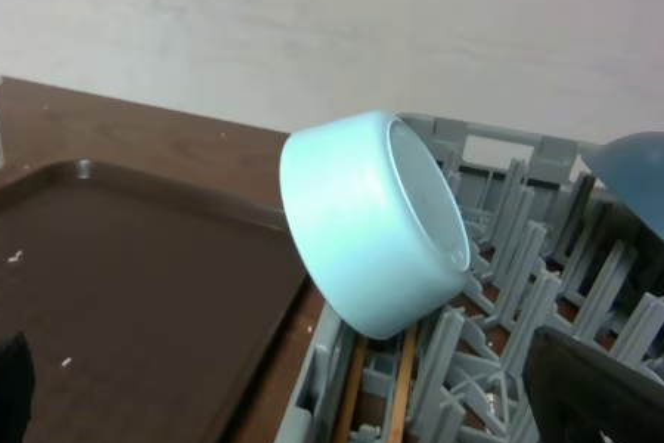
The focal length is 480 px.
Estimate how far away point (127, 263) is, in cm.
38.2
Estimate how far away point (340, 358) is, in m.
0.237
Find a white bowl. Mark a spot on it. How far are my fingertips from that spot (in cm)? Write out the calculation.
Where the fingertips would meet: at (280, 371), depth ≈ 9.5 cm
White bowl: at (375, 220), depth ≈ 20.0 cm
Forward = object depth - fingertip depth = 20.0 - 9.5 = 10.5 cm
Right of the fingertips ≈ 3.9 cm
Down from the fingertips ≈ -2.4 cm
Distance = √(forward² + right² + down²) = √(10.5² + 3.9² + (-2.4)²) = 11.5 cm
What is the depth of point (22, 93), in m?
0.704
